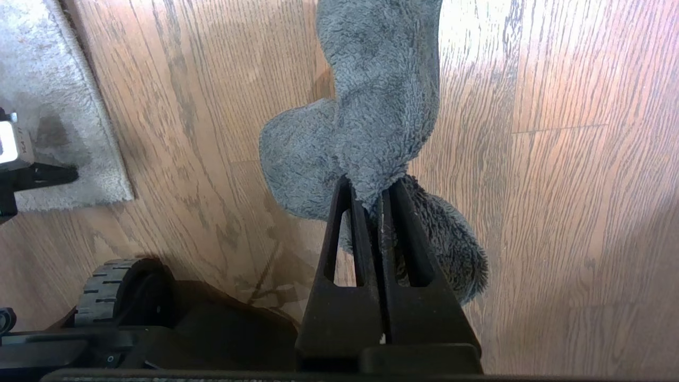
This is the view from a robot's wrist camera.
I'm trying to tell which is farther from the camera, the surface at (242, 301) or the surface at (237, 94). Use a full sentence.
Answer: Comparing how far the surface at (242, 301) and the surface at (237, 94) are from the camera, the farther is the surface at (242, 301).
How far from the camera would you say the ribbed wheel at pixel (106, 284) is? Use a full sentence.
Answer: Along the camera's viewing axis, the ribbed wheel at pixel (106, 284) is 43.8 centimetres out.
distance from camera to the surface at (293, 220)? Use a full sentence.
Answer: By my estimate, the surface at (293, 220) is 50.8 centimetres from the camera.
How far is the surface at (465, 23) from where the picture was taken? Use a full sentence.
Answer: The range from the camera to the surface at (465, 23) is 40.4 centimetres.
How much distance separates the camera from the surface at (229, 56)? Use a full sentence.
Answer: The camera sees the surface at (229, 56) at a depth of 41.9 centimetres.
How far away does the surface at (490, 229) sit from the point where this was shot? Use a full sentence.
Answer: From the viewpoint of this photo, the surface at (490, 229) is 51.3 centimetres away.
